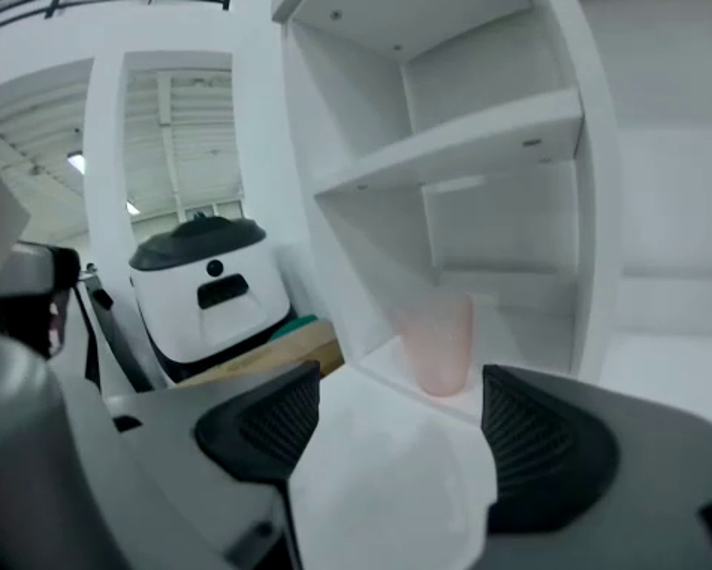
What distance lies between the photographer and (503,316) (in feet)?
1.058

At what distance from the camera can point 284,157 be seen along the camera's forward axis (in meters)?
0.780

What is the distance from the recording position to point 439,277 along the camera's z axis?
1.416 ft

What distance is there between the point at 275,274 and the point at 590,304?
893 mm

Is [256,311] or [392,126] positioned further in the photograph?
[256,311]

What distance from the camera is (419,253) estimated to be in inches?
15.37

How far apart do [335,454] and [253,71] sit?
1.486 metres

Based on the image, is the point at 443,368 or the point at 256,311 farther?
the point at 256,311

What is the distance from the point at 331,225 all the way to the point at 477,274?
273 mm

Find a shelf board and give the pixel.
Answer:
(453,156)

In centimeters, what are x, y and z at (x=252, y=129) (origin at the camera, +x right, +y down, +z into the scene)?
(-57.1, -78.4, 99.5)

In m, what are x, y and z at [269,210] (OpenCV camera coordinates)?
(-0.422, -0.350, 1.044)

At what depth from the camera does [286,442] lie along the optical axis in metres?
0.072

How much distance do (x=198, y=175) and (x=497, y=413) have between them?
4611 mm

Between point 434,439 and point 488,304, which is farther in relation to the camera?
point 488,304

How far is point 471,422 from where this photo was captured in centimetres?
18.7

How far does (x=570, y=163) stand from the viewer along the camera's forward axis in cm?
19.6

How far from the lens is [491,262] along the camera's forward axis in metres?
0.345

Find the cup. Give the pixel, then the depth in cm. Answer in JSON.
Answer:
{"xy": [437, 344], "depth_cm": 21.2}
